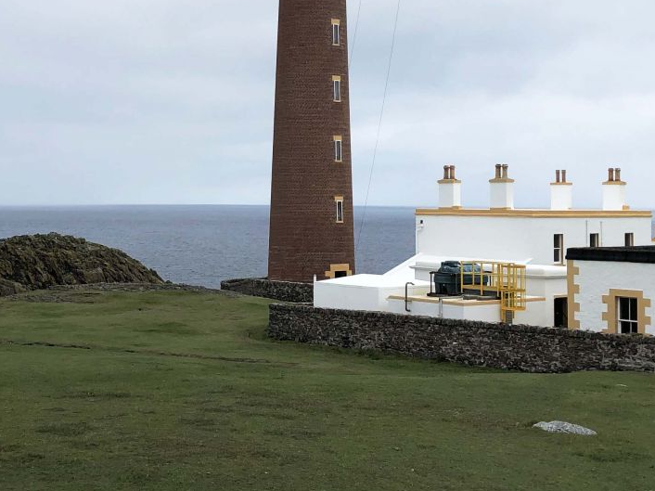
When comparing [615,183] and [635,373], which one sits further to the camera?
[615,183]

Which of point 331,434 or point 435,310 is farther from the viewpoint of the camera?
point 435,310

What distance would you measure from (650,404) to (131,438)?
12.6m

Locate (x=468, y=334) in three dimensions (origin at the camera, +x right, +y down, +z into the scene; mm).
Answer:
(4627, 2902, 34682)

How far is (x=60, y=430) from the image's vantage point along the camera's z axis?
20.5m

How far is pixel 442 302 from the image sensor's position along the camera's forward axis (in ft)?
123

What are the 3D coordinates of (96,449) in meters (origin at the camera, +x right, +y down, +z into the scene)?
(-4.31, 3.77, 19.06)

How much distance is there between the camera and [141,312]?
44.2m

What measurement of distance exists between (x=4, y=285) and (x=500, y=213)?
3529 cm

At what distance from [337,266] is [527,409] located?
30.8 metres

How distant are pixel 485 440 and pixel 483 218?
2325 cm

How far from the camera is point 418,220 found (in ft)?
155

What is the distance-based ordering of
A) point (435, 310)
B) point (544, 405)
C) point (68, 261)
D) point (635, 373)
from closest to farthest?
point (544, 405) < point (635, 373) < point (435, 310) < point (68, 261)

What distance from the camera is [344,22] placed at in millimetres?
54222

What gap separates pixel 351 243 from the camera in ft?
182

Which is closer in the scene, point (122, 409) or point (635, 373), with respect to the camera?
point (122, 409)

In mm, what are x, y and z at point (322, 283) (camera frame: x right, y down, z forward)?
(-249, 1505, 41676)

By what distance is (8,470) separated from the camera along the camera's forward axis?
58.0 ft

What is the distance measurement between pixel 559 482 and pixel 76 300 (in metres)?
33.9

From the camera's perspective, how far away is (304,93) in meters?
53.2

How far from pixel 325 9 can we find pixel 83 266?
30.8m

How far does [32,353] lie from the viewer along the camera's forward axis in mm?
31065

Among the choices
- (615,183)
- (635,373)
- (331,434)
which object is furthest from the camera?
(615,183)
